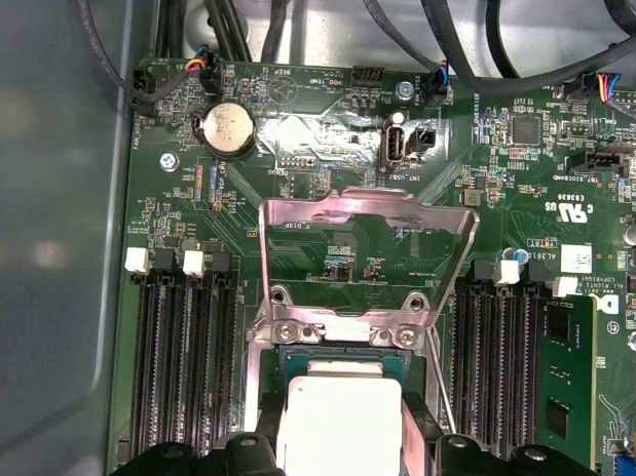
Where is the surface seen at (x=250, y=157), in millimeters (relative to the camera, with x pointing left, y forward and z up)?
(27, 166, 33)

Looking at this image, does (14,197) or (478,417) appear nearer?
(14,197)

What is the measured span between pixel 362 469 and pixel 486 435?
0.05 metres

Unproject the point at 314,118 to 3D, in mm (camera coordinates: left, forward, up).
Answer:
(1, 168, 49)

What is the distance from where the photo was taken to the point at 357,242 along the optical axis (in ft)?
0.54

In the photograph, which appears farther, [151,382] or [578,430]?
[151,382]

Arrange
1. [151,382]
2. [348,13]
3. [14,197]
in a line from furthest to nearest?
[348,13] > [151,382] > [14,197]

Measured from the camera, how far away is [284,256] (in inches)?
6.42

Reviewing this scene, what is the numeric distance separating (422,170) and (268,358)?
3.84 inches

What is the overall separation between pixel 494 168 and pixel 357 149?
0.06m

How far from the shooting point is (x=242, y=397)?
6.20 inches

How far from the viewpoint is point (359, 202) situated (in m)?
0.11

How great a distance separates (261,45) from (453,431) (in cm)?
18.3

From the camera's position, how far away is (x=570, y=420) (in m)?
0.14

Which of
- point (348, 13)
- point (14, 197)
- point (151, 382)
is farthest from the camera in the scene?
point (348, 13)

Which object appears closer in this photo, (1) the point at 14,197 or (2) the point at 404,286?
(1) the point at 14,197

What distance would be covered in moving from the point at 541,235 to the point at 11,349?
18.6 centimetres

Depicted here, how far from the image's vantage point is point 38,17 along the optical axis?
0.364 ft

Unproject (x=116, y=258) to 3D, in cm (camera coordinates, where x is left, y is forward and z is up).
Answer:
(7.9, 15.9, -0.8)

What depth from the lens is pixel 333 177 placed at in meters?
0.17

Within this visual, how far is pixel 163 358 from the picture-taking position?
15.6 cm

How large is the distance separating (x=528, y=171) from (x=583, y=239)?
0.118 feet

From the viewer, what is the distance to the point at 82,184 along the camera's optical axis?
0.14m
